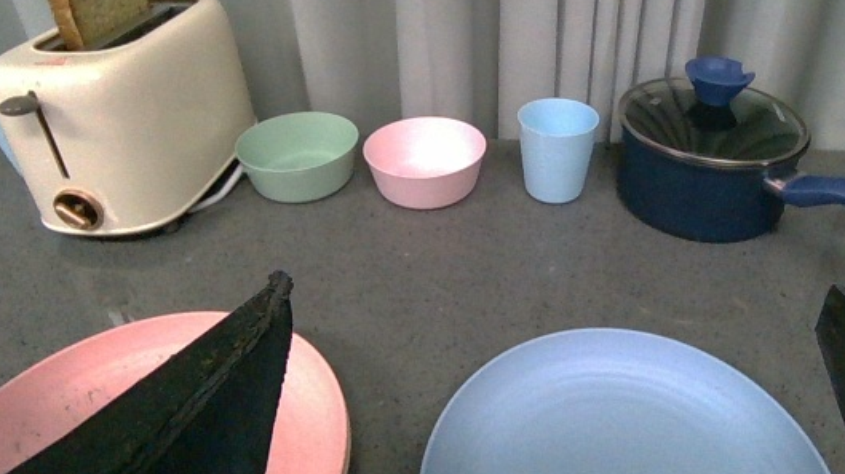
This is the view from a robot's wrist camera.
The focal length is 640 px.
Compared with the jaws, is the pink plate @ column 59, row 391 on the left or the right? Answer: left
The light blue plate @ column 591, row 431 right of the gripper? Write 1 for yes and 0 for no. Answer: 1
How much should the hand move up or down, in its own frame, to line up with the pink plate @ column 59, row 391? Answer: 24.4 cm down.
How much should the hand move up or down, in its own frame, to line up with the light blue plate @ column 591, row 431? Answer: 26.7 cm down.
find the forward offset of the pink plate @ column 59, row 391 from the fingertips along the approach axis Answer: 18.5 cm.
